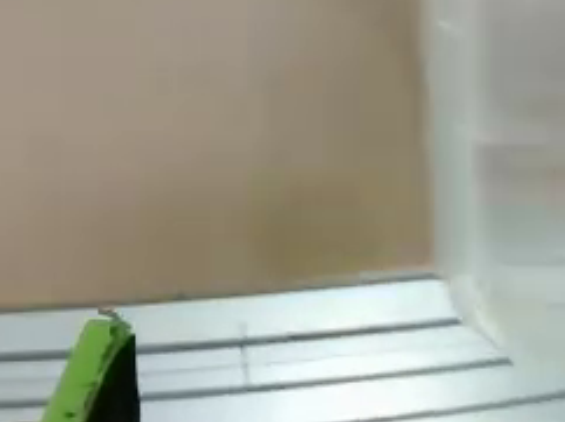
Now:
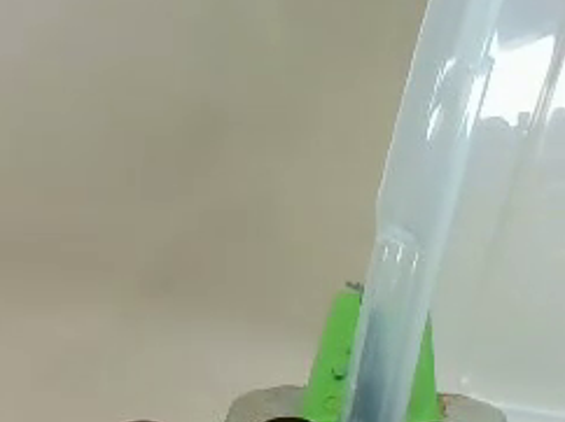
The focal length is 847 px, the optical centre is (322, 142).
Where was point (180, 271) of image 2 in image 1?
out of view
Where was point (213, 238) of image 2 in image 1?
out of view
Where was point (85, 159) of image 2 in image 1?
out of view
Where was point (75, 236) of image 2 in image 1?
out of view
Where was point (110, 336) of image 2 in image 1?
out of view
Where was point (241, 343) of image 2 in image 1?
out of view
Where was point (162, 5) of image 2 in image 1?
out of view
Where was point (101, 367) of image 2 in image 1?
out of view
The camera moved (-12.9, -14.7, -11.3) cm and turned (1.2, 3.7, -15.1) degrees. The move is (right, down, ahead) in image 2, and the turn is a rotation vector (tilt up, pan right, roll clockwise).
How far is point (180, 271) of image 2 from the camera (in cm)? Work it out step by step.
Same point in image 1: out of view, so can't triangulate
Depth by eye ~ 33.3 cm
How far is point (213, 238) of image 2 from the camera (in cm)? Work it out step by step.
Same point in image 1: out of view, so can't triangulate
Depth by eye ~ 33.0 cm
